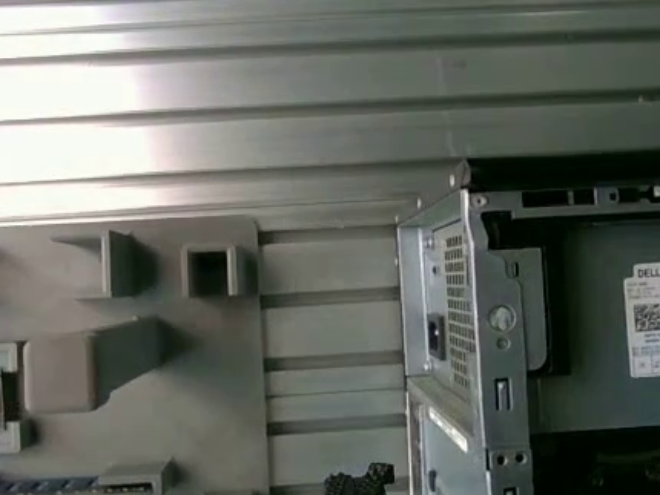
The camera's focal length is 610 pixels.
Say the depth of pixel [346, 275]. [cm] It's about 38.4 centimeters away.
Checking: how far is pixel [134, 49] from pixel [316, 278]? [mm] My estimate is 187 millimeters.
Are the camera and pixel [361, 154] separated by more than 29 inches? No
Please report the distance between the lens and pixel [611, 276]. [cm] Maybe 22.9 centimeters.
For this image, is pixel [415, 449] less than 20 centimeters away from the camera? No
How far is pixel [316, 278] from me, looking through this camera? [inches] The depth is 15.1 inches.
